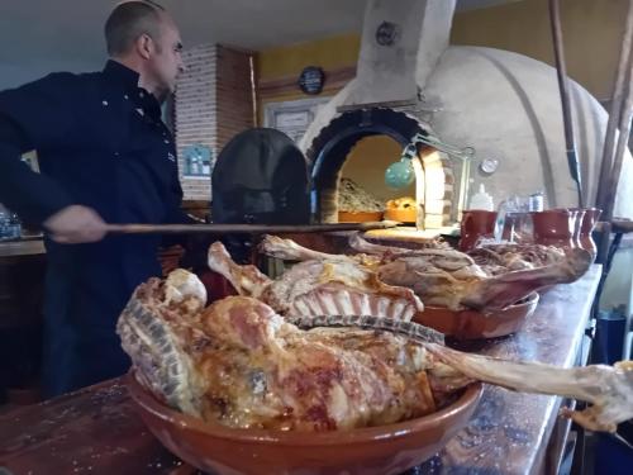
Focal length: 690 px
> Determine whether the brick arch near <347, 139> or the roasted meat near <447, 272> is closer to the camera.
the roasted meat
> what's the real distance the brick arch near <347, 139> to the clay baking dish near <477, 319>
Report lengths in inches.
94.9 inches
